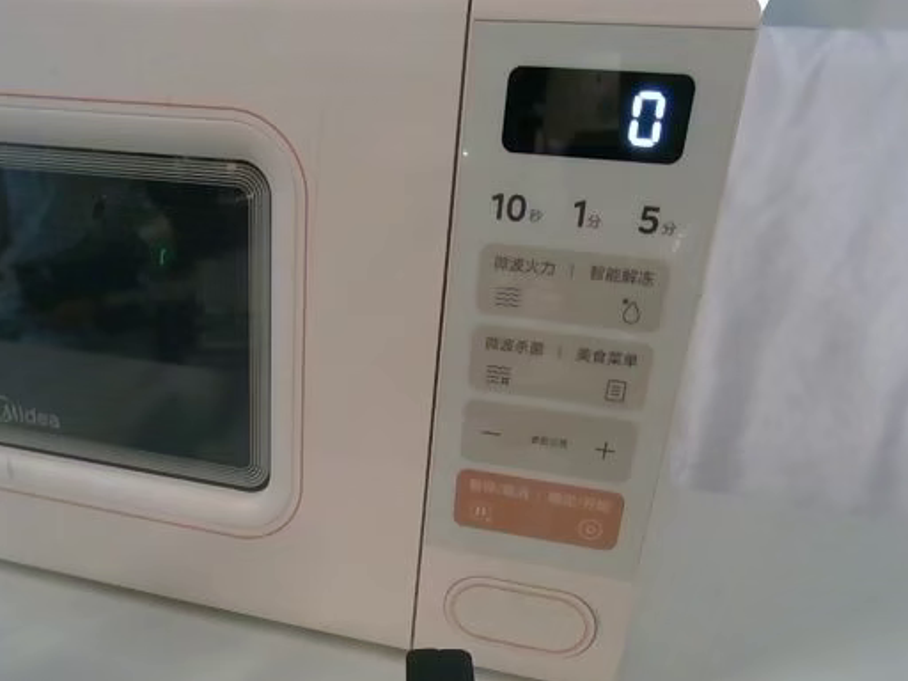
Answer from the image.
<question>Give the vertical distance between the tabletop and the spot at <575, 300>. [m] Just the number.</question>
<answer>0.163</answer>
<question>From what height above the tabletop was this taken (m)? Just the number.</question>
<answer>0.205</answer>
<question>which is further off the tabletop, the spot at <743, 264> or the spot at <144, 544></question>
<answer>spot at <743, 264></answer>
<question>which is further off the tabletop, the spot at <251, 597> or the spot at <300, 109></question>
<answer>spot at <300, 109></answer>
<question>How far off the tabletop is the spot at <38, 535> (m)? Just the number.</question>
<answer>0.030</answer>
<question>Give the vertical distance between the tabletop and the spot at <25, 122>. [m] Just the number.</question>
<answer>0.202</answer>
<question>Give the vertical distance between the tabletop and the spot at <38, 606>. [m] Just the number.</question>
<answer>0.000</answer>
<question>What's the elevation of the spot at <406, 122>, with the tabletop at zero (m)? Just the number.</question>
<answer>0.210</answer>
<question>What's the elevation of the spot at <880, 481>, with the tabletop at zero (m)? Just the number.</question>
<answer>0.000</answer>
